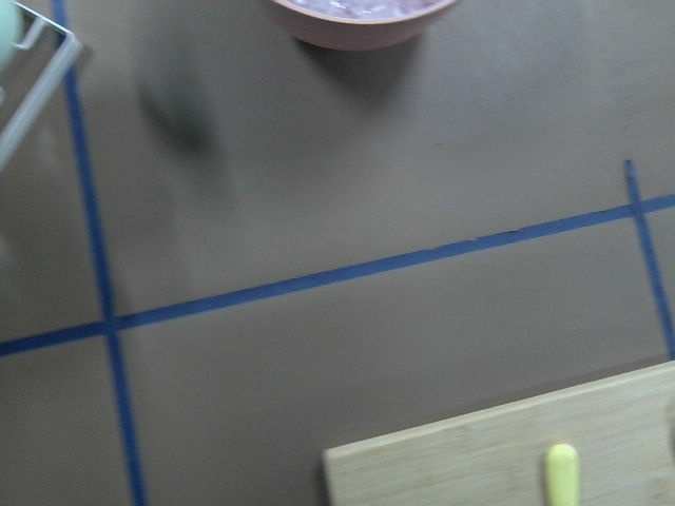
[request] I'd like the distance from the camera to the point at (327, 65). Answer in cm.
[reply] 36.7 centimeters
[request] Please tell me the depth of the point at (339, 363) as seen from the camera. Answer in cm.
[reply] 34.8 centimeters
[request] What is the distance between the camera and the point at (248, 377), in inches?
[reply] 13.5 inches
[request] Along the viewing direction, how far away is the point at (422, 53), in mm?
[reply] 374 millimeters
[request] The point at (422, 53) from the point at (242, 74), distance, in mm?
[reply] 137 millimeters
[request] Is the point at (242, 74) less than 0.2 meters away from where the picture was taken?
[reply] no
